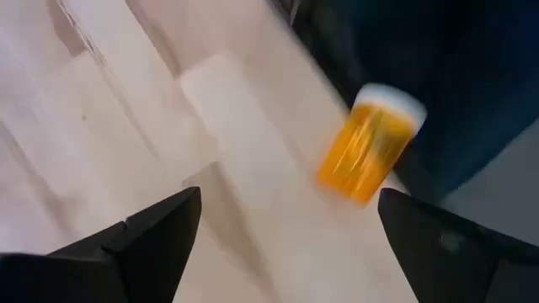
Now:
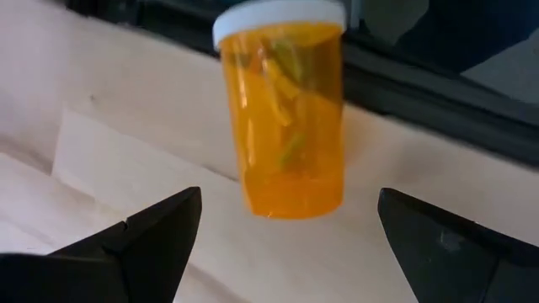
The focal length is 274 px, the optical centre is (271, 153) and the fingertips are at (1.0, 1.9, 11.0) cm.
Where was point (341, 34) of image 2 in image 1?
[411, 138]
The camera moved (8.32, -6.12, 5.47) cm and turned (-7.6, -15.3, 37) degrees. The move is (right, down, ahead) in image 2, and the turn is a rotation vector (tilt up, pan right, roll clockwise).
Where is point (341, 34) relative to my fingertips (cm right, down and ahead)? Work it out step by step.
Match in image 1: (411, 138)
Lens distortion: small
With the camera's turn undone = (411, 138) rotated by (7.6, 15.3, -37) degrees = (461, -31)
Parallax in x = 461 - 341 = 120 px
Pixels from centre = 461 - 271 = 190 px
Depth = (focal length * move right - pixels from centre * move ahead) / parallax = (274 * 8.32 - 190 * 5.47) / 120 = (2279.68 - 1039.3) / 120 = 1240.38 / 120 = 10.3 cm
Right of the camera = (x - centre x) * depth / focal length = (341 - 271) * 10.3 / 274 = 2.6 cm
Down from the camera = (y - centre y) * depth / focal length = (34 - 153) * 10.3 / 274 = -4.5 cm
From the fingertips = (right, down, depth) - fingertips = (2.6, -4.5, 10.3) - (1.0, 1.9, 11.0) = (1.6, -6.4, -0.7) cm
Would the fingertips close on that exact spot? no
